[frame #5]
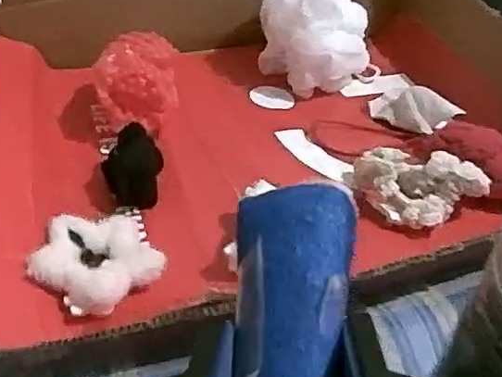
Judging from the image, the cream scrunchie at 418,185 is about 0.079 m long.
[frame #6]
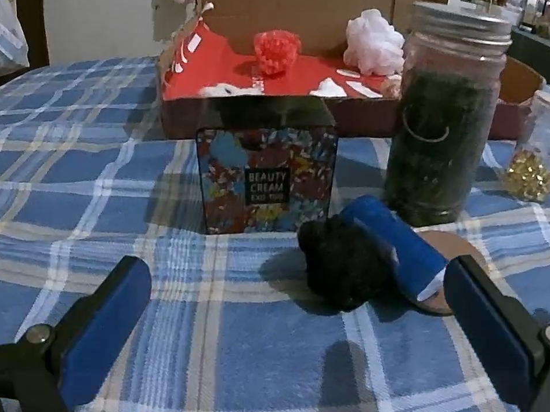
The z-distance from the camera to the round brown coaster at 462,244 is 0.177 m.
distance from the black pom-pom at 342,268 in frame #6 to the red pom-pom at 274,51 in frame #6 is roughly 0.315 m
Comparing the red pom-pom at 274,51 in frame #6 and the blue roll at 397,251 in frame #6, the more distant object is the red pom-pom.
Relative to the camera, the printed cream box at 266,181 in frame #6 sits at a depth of 0.178 m.
